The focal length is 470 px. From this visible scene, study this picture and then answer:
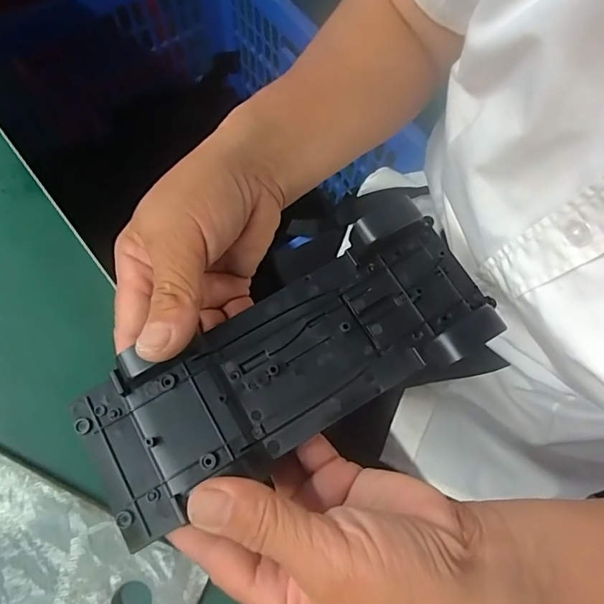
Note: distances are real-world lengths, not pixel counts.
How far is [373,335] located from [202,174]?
110 mm

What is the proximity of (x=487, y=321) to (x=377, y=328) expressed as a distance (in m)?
0.049

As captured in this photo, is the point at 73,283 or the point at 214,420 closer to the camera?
the point at 214,420

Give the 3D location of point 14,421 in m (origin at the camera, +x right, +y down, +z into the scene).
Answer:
(-0.151, 0.063, 0.246)

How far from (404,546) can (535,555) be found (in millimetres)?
59

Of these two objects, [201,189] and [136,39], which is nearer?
[201,189]

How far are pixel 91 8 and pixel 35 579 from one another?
950mm

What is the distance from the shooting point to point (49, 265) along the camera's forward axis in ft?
0.919

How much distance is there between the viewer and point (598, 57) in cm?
18.0

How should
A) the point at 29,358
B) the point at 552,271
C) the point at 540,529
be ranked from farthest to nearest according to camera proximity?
the point at 29,358
the point at 552,271
the point at 540,529

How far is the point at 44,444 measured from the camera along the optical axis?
0.241 meters

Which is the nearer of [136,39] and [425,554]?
[425,554]

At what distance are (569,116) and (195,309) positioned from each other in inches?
7.16

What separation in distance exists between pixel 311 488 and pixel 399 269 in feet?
0.372

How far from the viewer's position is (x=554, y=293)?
0.237 meters

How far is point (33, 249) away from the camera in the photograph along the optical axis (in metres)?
0.283

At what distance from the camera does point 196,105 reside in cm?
115.0

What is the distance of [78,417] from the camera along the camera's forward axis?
20.7cm

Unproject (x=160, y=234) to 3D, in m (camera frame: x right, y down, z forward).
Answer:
(-0.061, -0.029, 0.200)

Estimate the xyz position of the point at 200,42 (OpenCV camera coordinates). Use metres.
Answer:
(-0.225, -0.574, 1.032)

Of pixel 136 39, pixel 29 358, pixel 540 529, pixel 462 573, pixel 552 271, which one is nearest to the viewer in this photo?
pixel 462 573

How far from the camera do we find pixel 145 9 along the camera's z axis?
36.37 inches

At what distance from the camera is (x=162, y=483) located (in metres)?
0.199
